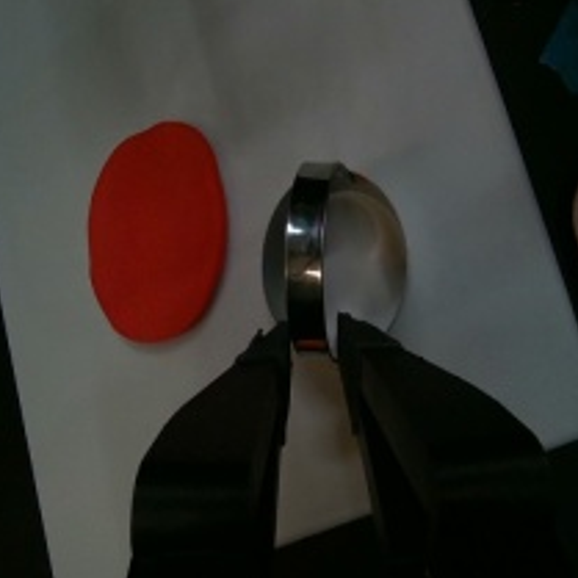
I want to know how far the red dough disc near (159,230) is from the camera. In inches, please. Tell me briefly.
That's 8.0 inches.
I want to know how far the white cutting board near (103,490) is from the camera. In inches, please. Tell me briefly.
That's 8.5 inches.
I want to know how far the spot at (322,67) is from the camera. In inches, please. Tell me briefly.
That's 7.6 inches.
